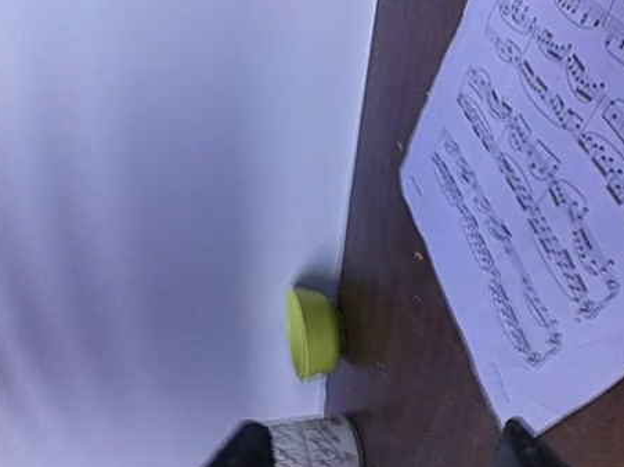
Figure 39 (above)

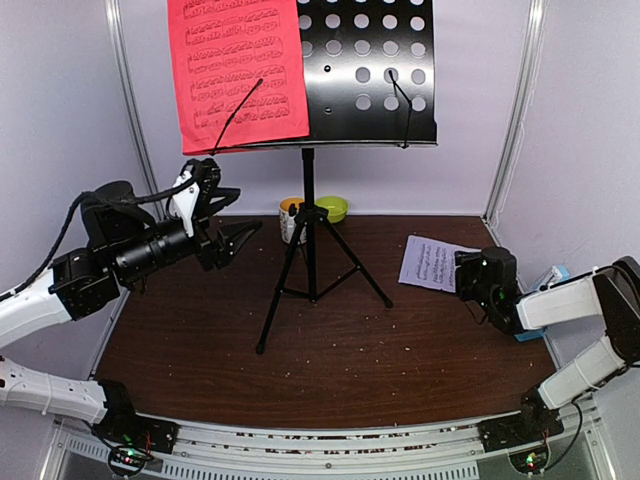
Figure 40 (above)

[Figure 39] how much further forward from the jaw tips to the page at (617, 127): approx. 9.9 centimetres
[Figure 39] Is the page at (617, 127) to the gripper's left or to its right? right
